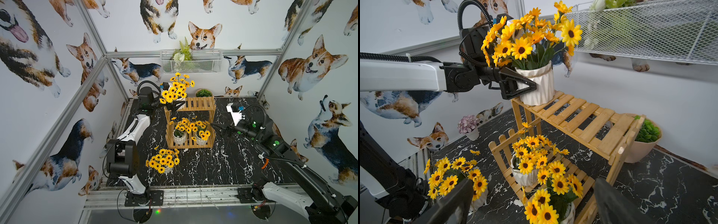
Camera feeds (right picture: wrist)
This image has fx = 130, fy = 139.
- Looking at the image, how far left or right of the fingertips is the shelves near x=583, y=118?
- Right 3.7 inches
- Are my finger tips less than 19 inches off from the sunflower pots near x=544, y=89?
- Yes
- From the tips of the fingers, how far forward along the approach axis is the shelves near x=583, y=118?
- 6.0 inches
